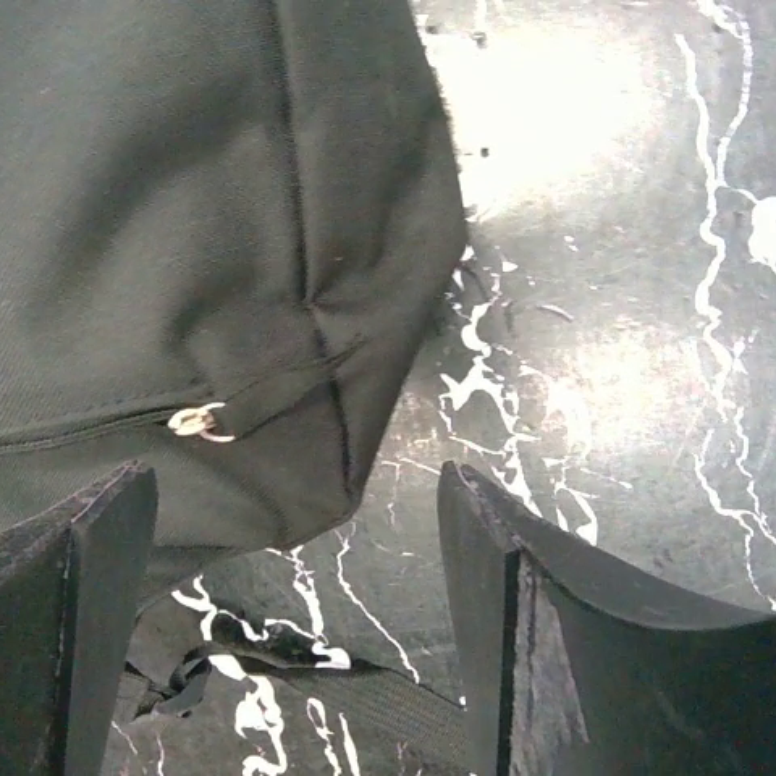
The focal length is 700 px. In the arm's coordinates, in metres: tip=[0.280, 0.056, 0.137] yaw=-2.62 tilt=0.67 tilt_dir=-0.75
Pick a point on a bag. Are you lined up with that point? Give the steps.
Bag: at (55, 235)
Going straight down, the gripper lands at: (344, 412)
Gap right in the image ≈ -0.072 m
Gap up in the image ≈ 0.051 m
Image right, in the arm's axes = (cos(yaw), sin(yaw)) = (cos(-2.62), sin(-2.62)) = (-0.867, -0.498)
Image up, in the arm's axes = (-sin(yaw), cos(yaw)) = (0.498, -0.867)
Move = gap right × image right + gap up × image up = -0.072 × (-0.867, -0.498) + 0.051 × (0.498, -0.867) = (0.088, -0.008) m
New position = tip + move = (0.280, 0.056) + (0.088, -0.008) = (0.368, 0.048) m
Distance to move = √(0.088² + (-0.008)²) = 0.088 m
Lined up (within 0.02 m)? 0.088 ≥ 0.02, so no
